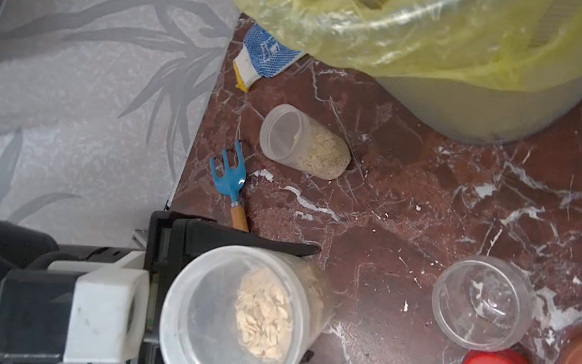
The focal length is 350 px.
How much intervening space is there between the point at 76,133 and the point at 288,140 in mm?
446

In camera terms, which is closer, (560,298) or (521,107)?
(521,107)

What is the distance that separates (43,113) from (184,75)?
0.835 ft

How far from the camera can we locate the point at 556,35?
0.604ft

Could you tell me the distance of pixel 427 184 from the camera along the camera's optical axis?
41.6 centimetres

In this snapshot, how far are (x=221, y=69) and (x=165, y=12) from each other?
13.8 centimetres

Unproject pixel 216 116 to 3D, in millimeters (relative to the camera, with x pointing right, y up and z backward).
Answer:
(-141, 116, -702)

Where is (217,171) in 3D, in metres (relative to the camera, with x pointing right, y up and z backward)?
(-0.133, 0.017, -0.669)

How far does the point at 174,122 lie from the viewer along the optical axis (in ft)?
2.59

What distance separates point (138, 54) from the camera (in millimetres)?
700

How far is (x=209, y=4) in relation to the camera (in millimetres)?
756

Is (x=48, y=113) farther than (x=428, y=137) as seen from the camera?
Yes

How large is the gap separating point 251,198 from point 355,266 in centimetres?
22.7

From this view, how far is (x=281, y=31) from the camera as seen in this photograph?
214 mm

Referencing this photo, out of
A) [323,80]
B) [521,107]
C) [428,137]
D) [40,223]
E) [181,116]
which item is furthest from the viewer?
[181,116]

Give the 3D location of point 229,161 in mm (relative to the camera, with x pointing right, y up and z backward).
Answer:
(-107, 32, -634)

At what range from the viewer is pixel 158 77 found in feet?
2.41

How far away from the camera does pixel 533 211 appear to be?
34.1 centimetres

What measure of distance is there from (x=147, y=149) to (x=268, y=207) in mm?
340

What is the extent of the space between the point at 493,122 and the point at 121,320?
0.33 metres

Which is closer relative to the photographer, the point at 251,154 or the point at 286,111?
the point at 286,111

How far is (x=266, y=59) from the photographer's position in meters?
0.63

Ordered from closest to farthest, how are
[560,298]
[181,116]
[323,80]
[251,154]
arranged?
[560,298] → [323,80] → [251,154] → [181,116]
